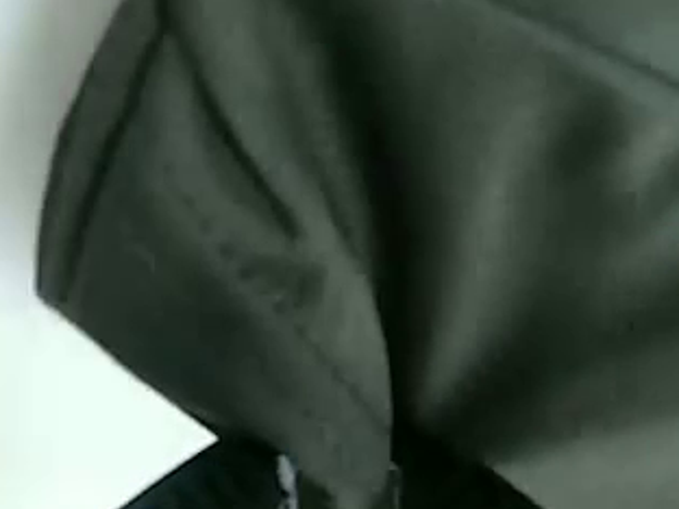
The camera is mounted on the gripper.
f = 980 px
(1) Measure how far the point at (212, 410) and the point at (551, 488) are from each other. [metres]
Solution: roughly 0.048 metres
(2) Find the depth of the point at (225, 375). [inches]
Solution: roughly 4.7 inches
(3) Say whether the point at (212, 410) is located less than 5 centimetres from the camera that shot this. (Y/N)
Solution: N
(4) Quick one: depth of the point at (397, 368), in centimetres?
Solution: roughly 12.3 centimetres
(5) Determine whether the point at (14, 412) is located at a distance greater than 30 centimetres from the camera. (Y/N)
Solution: N
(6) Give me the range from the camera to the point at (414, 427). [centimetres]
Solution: roughly 12.6 centimetres
